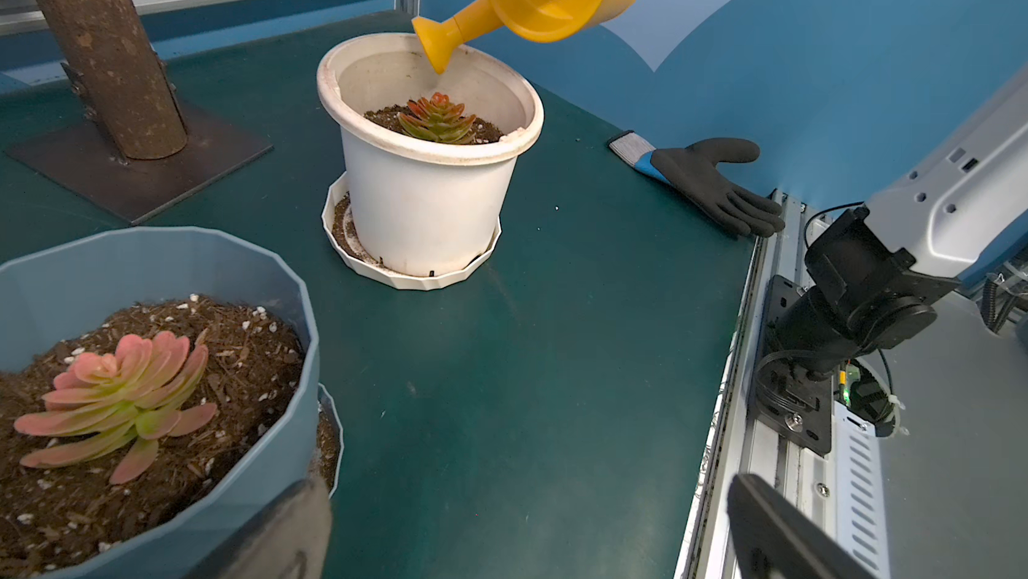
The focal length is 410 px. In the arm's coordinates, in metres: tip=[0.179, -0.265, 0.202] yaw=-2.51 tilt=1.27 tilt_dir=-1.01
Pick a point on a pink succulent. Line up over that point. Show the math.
Pink succulent: at (113, 391)
Going straight down, the gripper lands: below the picture
Offset right in the picture ≈ -0.151 m
Offset up in the picture ≈ 0.049 m
Picture right, in the arm's axes = (cos(yaw), sin(yaw)) = (cos(-2.51), sin(-2.51)) = (-0.807, -0.590)
Picture up, in the arm's axes = (-sin(yaw), cos(yaw)) = (0.590, -0.807)
Move = offset right × picture right + offset up × picture up = -0.151 × (-0.807, -0.590) + 0.049 × (0.590, -0.807) = (0.151, 0.050) m
New position = tip + move = (0.179, -0.265) + (0.151, 0.050) = (0.330, -0.215) m
Length of the move = √(0.151² + 0.050²) = 0.159 m
Lined up already (within 0.02 m)? 0.159 ≥ 0.02, so no
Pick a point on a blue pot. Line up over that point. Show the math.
Blue pot: at (203, 282)
Going straight down, the gripper lands: below the picture
Offset right in the picture ≈ -0.152 m
Offset up in the picture ≈ 0.110 m
Picture right, in the arm's axes = (cos(yaw), sin(yaw)) = (cos(-2.51), sin(-2.51)) = (-0.807, -0.590)
Picture up, in the arm's axes = (-sin(yaw), cos(yaw)) = (0.590, -0.807)
Move = offset right × picture right + offset up × picture up = -0.152 × (-0.807, -0.590) + 0.110 × (0.590, -0.807) = (0.188, 0.001) m
New position = tip + move = (0.179, -0.265) + (0.188, 0.001) = (0.367, -0.264) m
Length of the move = √(0.188² + 0.001²) = 0.188 m
Lined up already (within 0.02 m)? 0.188 ≥ 0.02, so no
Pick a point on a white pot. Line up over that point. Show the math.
White pot: at (427, 193)
Going straight down, the gripper lands: below the picture
Offset right in the picture ≈ -0.053 m
Offset up in the picture ≈ 0.201 m
Picture right, in the arm's axes = (cos(yaw), sin(yaw)) = (cos(-2.51), sin(-2.51)) = (-0.807, -0.590)
Picture up, in the arm's axes = (-sin(yaw), cos(yaw)) = (0.590, -0.807)
Move = offset right × picture right + offset up × picture up = -0.053 × (-0.807, -0.590) + 0.201 × (0.590, -0.807) = (0.161, -0.131) m
New position = tip + move = (0.179, -0.265) + (0.161, -0.131) = (0.340, -0.396) m
Length of the move = √(0.161² + (-0.131)²) = 0.208 m
Lined up already (within 0.02 m)? 0.208 ≥ 0.02, so no
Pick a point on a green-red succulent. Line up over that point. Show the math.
Green-red succulent: at (438, 120)
Going straight down, the gripper lands: below the picture
Offset right in the picture ≈ -0.055 m
Offset up in the picture ≈ 0.258 m
Picture right, in the arm's axes = (cos(yaw), sin(yaw)) = (cos(-2.51), sin(-2.51)) = (-0.807, -0.590)
Picture up, in the arm's axes = (-sin(yaw), cos(yaw)) = (0.590, -0.807)
Move = offset right × picture right + offset up × picture up = -0.055 × (-0.807, -0.590) + 0.258 × (0.590, -0.807) = (0.197, -0.176) m
New position = tip + move = (0.179, -0.265) + (0.197, -0.176) = (0.376, -0.441) m
Length of the move = √(0.197² + (-0.176)²) = 0.264 m
Lined up already (within 0.02 m)? 0.264 ≥ 0.02, so no
